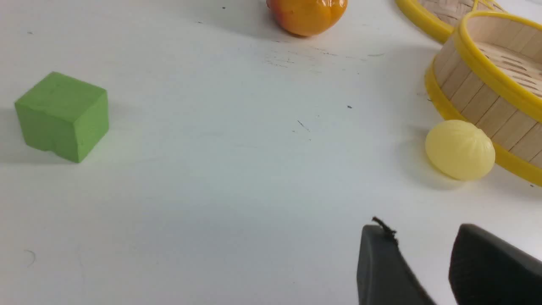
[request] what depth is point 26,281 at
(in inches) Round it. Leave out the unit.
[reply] 7
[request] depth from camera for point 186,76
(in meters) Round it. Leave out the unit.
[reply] 0.32
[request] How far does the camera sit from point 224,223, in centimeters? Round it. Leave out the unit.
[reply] 23
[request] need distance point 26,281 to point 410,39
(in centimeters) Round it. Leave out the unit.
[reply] 48
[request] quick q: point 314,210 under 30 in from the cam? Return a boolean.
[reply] True
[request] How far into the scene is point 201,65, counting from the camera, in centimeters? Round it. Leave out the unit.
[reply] 33
